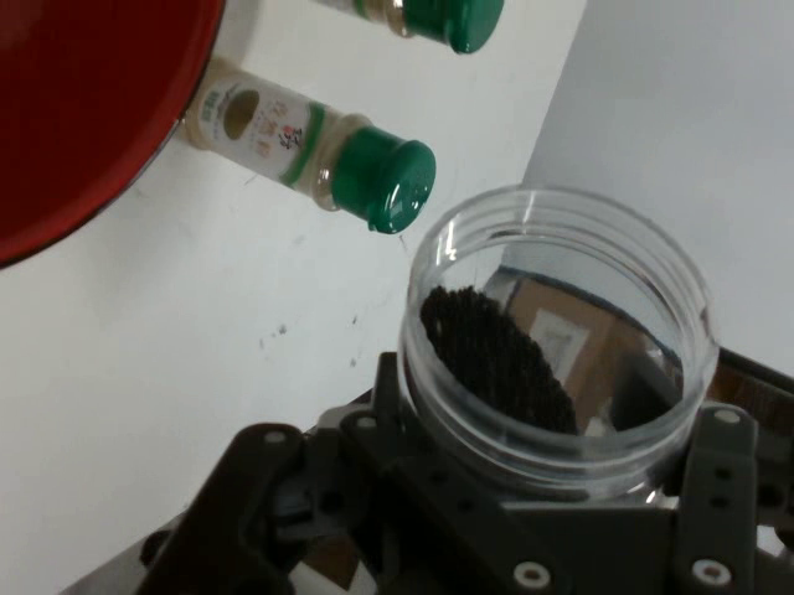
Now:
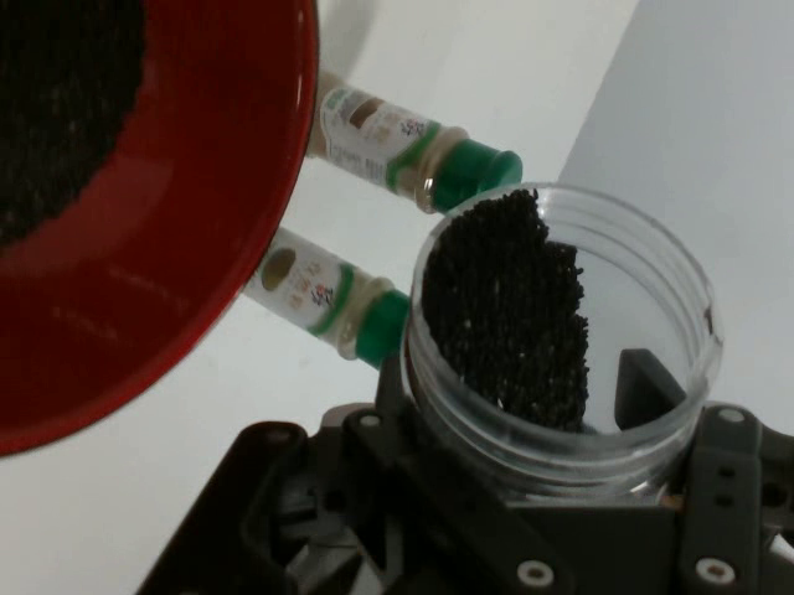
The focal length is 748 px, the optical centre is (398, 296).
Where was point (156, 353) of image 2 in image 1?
[88, 187]
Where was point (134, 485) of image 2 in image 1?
[121, 365]
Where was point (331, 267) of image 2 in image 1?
[299, 106]
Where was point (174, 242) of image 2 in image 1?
[98, 62]
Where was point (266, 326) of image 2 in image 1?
[247, 195]
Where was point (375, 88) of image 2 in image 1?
out of view
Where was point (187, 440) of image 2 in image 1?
[175, 319]
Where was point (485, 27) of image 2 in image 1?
out of view
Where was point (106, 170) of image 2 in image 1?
out of view
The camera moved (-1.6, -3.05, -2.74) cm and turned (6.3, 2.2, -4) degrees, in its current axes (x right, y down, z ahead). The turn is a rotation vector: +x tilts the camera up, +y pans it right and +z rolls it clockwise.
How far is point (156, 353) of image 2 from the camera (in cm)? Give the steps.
Match in image 1: (88, 187)
Lens distortion: small
Corrected for the turn = (88, 187) rotated by (-6.3, -2.2, 4) degrees = (63, 246)
Disparity in y = 246 - 353 = -107 px
Pixels from centre = 246 - 296 = -50 px
Depth = (focal length * move down - pixels from centre * move ahead) / disparity = (748 * (-3.05) - (-50) * (-2.74)) / (-107) = (-2281.4 - 137) / (-107) = -2418.4 / (-107) = 22.6 cm
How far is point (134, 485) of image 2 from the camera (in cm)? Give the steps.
Match in image 1: (121, 365)
Lens distortion: small
Corrected for the turn = (121, 365) rotated by (-6.3, -2.2, 4) degrees = (76, 430)
Disparity in x = 76 - 134 = -58 px
Pixels from centre = 76 - 398 = -322 px
Depth = (focal length * move right - pixels from centre * move ahead) / disparity = (748 * (-1.6) - (-322) * (-2.74)) / (-58) = (-1196.8 - 882.28) / (-58) = -2079.08 / (-58) = 35.8 cm
